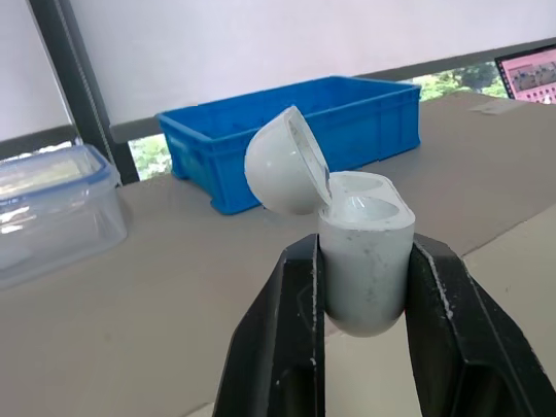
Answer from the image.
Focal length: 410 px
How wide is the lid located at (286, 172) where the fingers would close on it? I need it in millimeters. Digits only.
19
